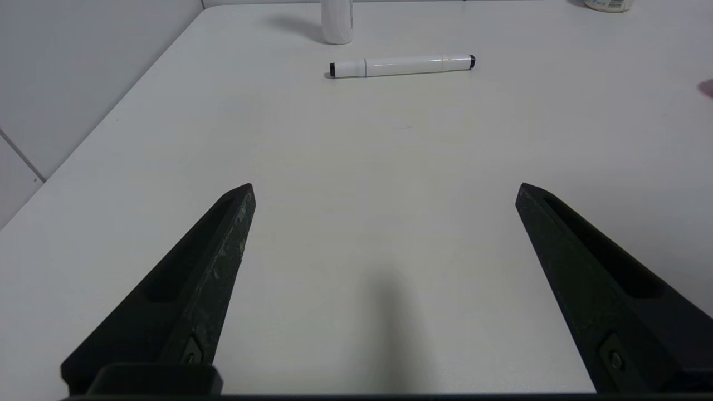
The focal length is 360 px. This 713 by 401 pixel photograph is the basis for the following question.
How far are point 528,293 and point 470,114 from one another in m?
0.178

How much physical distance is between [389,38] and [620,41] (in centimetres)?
27.5

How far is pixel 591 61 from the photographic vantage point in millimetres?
388

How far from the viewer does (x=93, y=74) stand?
327 millimetres

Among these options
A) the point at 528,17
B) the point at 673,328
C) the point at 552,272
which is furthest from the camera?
the point at 528,17

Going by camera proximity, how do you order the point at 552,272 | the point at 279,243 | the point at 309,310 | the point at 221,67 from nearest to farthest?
the point at 552,272, the point at 309,310, the point at 279,243, the point at 221,67

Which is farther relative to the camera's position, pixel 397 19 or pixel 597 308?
pixel 397 19

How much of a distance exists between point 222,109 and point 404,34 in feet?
0.830

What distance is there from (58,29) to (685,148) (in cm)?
51.1

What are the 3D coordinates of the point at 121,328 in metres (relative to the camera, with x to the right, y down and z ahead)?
(-0.043, 0.023, 0.065)

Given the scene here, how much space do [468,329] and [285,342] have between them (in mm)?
91

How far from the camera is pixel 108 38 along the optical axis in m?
0.347

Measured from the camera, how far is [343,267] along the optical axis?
208 millimetres

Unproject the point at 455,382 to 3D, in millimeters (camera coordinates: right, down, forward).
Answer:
(45, 81, 161)

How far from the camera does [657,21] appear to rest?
46.6 centimetres

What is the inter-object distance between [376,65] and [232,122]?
0.505ft

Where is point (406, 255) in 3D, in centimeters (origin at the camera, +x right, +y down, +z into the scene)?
(3.0, 3.1, 21.2)

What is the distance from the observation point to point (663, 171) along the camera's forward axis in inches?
10.16

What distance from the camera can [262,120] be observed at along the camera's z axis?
320mm

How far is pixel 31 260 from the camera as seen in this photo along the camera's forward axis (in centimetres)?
21.6

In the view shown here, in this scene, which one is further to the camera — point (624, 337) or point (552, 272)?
point (552, 272)

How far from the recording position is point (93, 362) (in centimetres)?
5.9

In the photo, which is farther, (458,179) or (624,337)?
(458,179)
